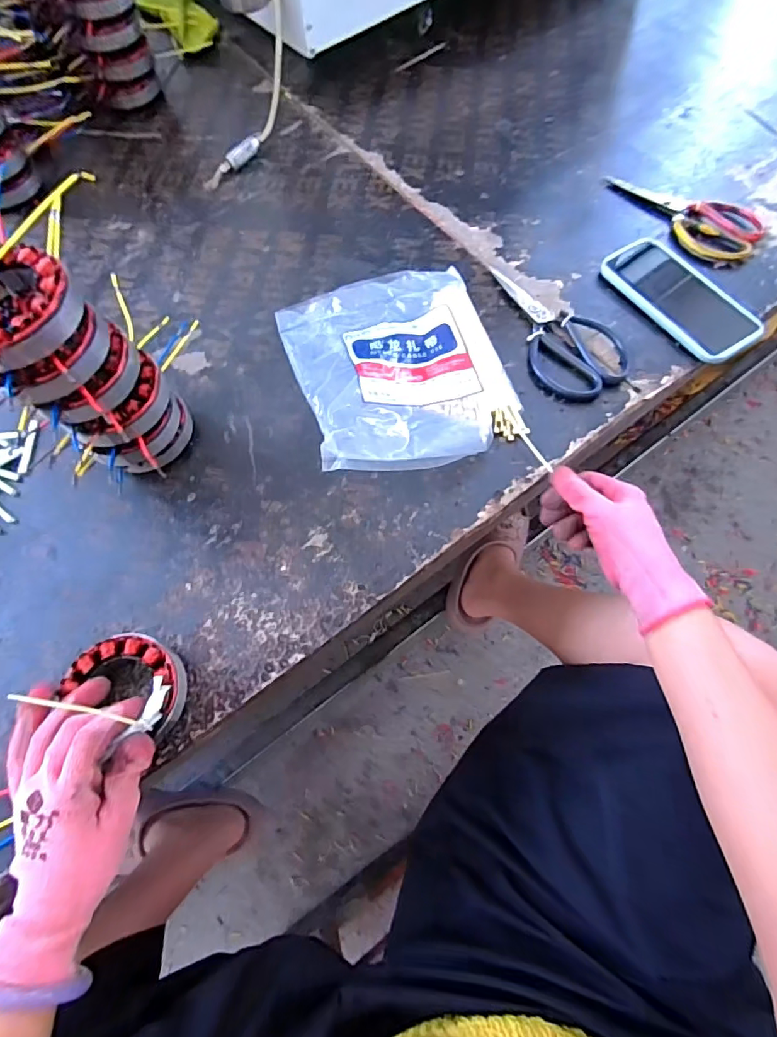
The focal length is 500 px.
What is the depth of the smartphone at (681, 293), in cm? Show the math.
Edges: (617, 250), (744, 351)
Actual size across the view ≈ 17.4 cm
Apparent size = √((744 - 617)² + (351 - 250)²) = 162 px
Depth = focal length × actual size / apparent size = 500 × 17.4 / 162 = 53.7 cm
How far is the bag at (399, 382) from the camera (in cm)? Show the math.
Edges: (307, 403), (491, 343)
Actual size across the view ≈ 18.8 cm
Apparent size = √((491 - 307)² + (403 - 343)²) = 194 px
Depth = focal length × actual size / apparent size = 500 × 18.8 / 194 = 48.5 cm
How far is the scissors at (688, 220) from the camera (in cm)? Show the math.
Edges: (607, 187), (761, 221)
Actual size across the view ≈ 18.8 cm
Apparent size = √((761 - 607)² + (221 - 187)²) = 158 px
Depth = focal length × actual size / apparent size = 500 × 18.8 / 158 = 59.5 cm
